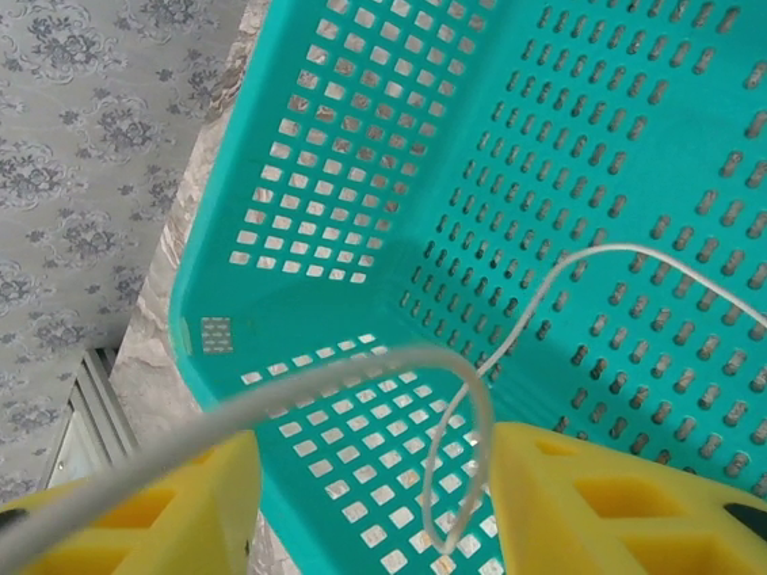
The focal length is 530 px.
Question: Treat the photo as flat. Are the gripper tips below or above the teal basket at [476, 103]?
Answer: Below.

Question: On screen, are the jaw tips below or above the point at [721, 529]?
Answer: Above.

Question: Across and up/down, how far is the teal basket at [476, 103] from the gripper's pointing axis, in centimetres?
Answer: Right by 5.3 centimetres, up by 2.7 centimetres.

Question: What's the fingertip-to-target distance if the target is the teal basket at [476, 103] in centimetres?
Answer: About 20.3 centimetres.

